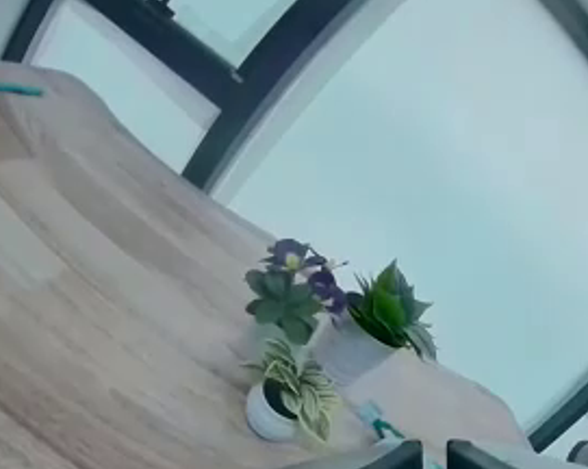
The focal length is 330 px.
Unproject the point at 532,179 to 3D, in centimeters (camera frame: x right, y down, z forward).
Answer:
(72.4, -20.5, 84.5)

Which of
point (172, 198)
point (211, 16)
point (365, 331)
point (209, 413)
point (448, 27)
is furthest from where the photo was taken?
point (211, 16)

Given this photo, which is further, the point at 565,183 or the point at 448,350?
the point at 448,350

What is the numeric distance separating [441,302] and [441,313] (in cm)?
4.3

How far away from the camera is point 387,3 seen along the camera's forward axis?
33.06 inches

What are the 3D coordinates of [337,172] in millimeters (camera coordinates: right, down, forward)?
(122, -184, 984)

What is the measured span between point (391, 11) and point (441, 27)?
148mm

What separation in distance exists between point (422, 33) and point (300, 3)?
0.342 m

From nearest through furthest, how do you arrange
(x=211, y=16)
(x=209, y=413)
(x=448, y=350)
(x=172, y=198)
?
(x=209, y=413)
(x=172, y=198)
(x=211, y=16)
(x=448, y=350)

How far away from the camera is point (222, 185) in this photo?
3.496 feet

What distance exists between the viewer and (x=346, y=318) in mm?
387

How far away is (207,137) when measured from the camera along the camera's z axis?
3.073ft

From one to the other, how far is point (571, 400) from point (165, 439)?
1515mm

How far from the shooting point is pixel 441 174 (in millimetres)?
915

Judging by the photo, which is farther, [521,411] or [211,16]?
[521,411]

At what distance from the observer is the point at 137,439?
231mm

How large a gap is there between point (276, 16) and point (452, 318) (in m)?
1.090

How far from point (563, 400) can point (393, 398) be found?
1.187 m

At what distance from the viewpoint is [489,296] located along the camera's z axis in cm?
96.1

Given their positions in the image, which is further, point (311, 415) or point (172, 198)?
point (172, 198)

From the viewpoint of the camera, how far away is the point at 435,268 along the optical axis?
3.218 ft

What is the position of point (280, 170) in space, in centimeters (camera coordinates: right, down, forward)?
(-4.2, -19.0, 102.1)

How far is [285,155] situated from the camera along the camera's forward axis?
1008 mm
